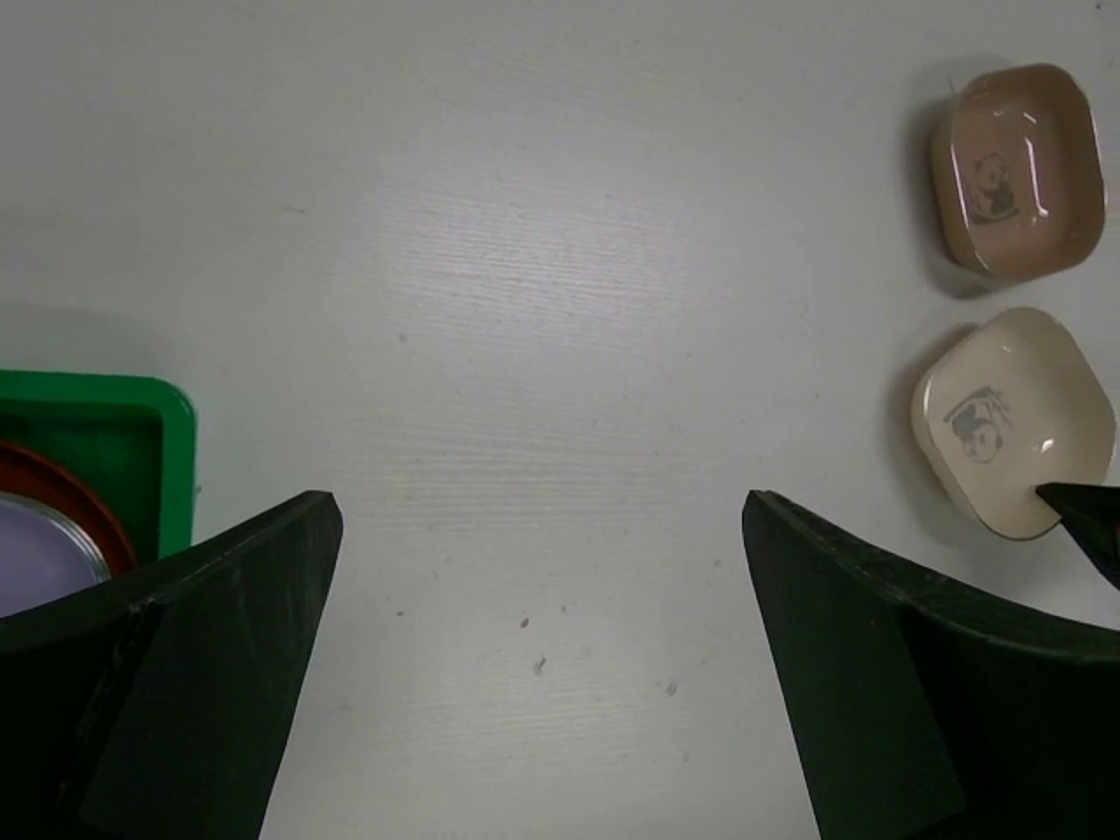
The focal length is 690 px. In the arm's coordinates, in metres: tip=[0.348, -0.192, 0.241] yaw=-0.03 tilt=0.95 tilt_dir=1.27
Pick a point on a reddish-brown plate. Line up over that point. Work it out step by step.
Reddish-brown plate: pixel (70, 499)
Where the gripper would land: (404, 464)
Gap right in the image ~ -0.146 m
Gap up in the image ~ -0.011 m
Image right, in the arm's axes = (cos(yaw), sin(yaw)) = (cos(-0.03), sin(-0.03)) = (1.000, -0.030)
Image up, in the arm's axes = (-sin(yaw), cos(yaw)) = (0.030, 1.000)
Move = gap right * image right + gap up * image up = -0.146 * (1.000, -0.030) + (-0.011) * (0.030, 1.000) = (-0.146, -0.007) m
Target = tip + move = (0.348, -0.192) + (-0.146, -0.007) = (0.202, -0.199) m
Distance to move = sqrt((-0.146)**2 + (-0.007)**2) = 0.146 m
Already lined up (within 0.02 m)? 0.146 >= 0.02, so no
